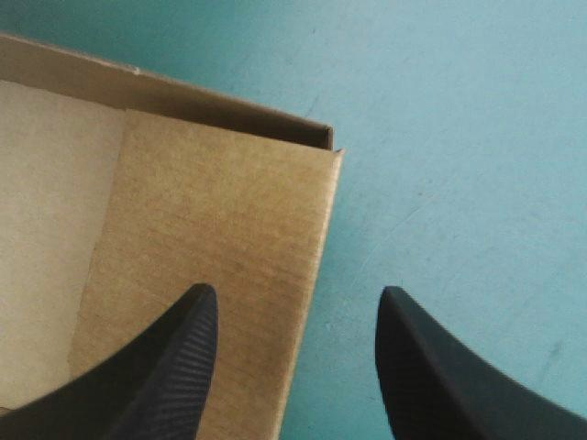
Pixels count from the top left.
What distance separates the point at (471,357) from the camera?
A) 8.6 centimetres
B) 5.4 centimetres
A
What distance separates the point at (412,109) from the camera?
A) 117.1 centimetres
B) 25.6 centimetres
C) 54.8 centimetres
B
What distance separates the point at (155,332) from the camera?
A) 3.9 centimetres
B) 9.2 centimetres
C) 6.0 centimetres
B
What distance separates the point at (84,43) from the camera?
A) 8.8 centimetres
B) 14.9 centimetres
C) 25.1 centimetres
C
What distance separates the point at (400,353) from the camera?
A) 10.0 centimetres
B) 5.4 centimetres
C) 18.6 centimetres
A
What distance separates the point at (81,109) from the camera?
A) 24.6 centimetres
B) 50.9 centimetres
A
